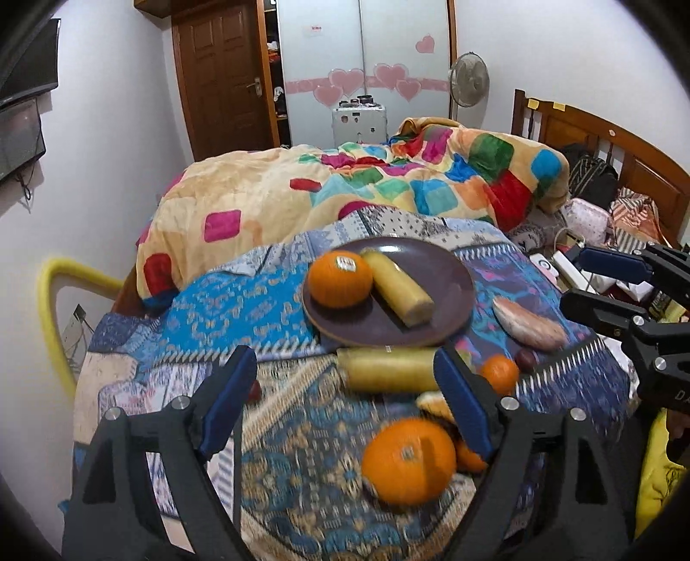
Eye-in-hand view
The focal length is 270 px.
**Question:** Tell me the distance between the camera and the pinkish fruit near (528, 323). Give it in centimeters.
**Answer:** about 22.4 cm

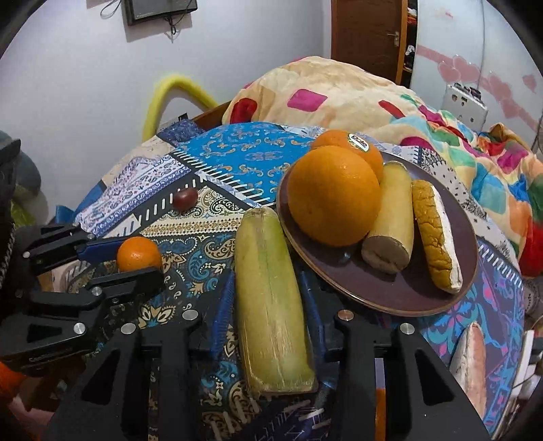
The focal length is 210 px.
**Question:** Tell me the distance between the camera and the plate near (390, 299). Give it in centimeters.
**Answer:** about 10.5 cm

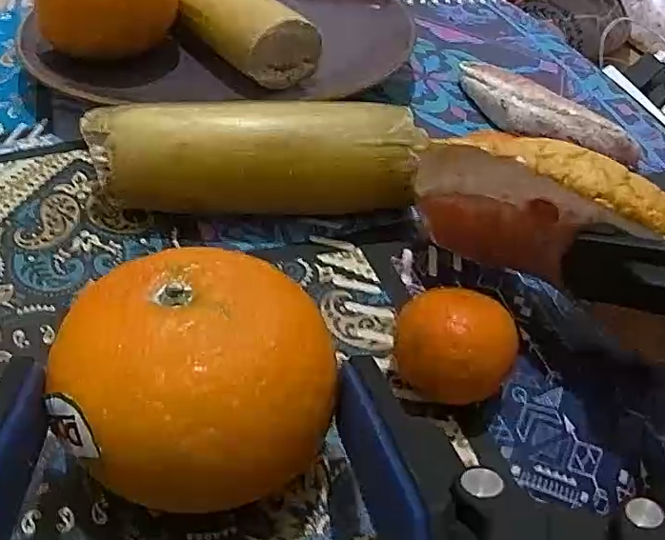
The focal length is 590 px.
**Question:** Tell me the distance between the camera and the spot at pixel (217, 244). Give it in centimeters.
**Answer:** about 18.7 cm

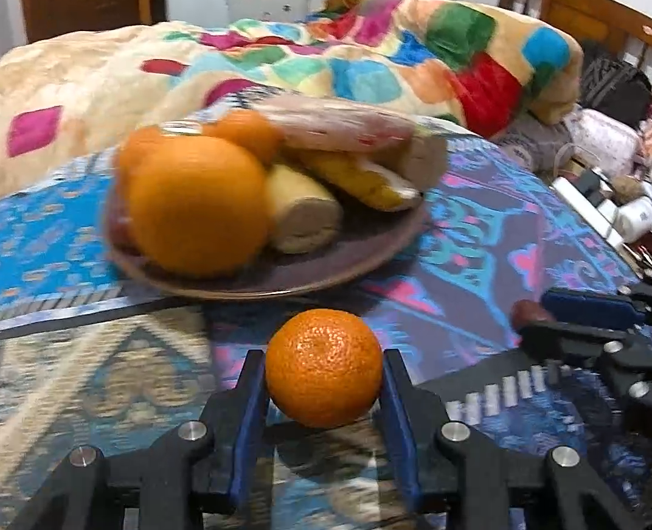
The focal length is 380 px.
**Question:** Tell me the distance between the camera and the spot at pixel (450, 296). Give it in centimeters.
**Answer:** about 18.1 cm

